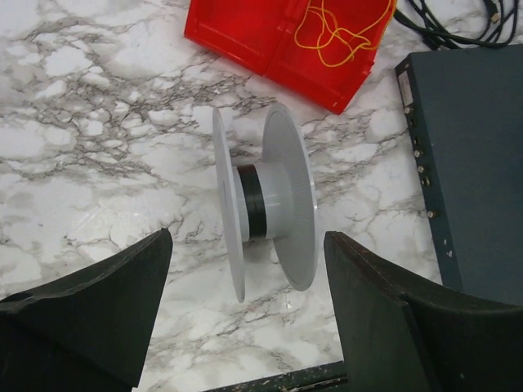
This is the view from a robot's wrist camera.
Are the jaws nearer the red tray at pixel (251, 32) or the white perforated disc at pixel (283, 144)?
the white perforated disc
